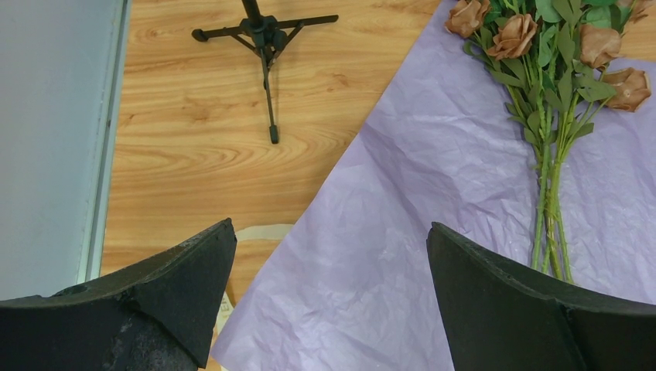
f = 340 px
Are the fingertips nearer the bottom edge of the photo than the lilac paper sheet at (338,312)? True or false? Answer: false
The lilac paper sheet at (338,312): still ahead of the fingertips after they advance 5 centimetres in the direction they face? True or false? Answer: false
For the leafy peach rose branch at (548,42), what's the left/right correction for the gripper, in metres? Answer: right by 0.233 metres
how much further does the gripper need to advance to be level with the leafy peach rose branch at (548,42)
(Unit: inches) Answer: about 10.6 inches
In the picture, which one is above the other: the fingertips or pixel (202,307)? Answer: the fingertips
